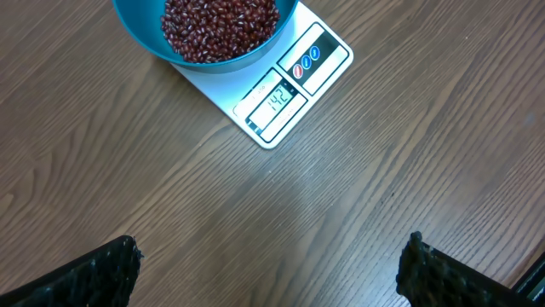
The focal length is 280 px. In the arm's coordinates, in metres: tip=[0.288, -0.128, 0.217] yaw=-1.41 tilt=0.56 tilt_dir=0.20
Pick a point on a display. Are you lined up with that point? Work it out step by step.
Display: pixel (274, 101)
Going straight down, the gripper lands at: (278, 204)
Gap right in the image ≈ -0.006 m
Gap up in the image ≈ 0.115 m
Image right, in the arm's axes = (cos(yaw), sin(yaw)) = (cos(-1.41), sin(-1.41)) = (0.160, -0.987)
Image up, in the arm's axes = (-sin(yaw), cos(yaw)) = (0.987, 0.160)
Move = gap right × image right + gap up × image up = -0.006 × (0.160, -0.987) + 0.115 × (0.987, 0.160) = (0.113, 0.024) m
Target = tip + move = (0.288, -0.128) + (0.113, 0.024) = (0.401, -0.104) m
Distance to move = √(0.113² + 0.024²) = 0.116 m
Lined up (within 0.02 m)? 0.116 ≥ 0.02, so no
